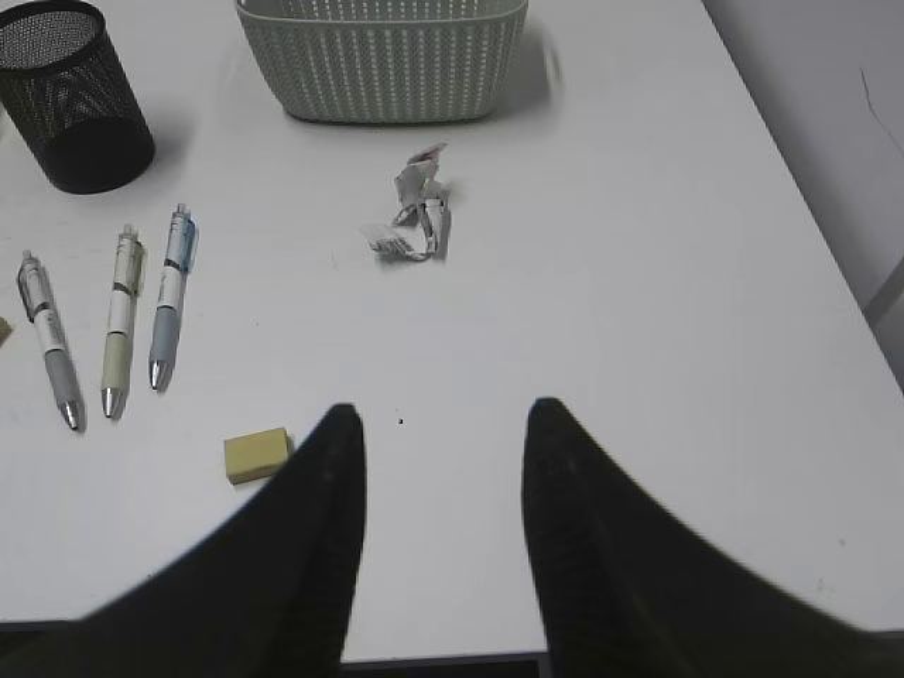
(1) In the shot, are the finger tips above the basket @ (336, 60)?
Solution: No.
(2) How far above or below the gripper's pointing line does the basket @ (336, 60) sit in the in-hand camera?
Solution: Up 3.4 centimeters.
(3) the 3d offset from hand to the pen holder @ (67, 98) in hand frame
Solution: Left 23.1 centimeters, up 1.5 centimeters and forward 36.0 centimeters.
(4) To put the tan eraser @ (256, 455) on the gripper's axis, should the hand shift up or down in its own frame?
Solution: Down.
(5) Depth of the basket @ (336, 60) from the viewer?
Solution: 47.8 centimeters.
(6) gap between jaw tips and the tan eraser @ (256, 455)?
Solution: 25.8 centimeters.
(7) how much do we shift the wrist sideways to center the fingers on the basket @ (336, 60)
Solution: Left 6.9 centimeters.
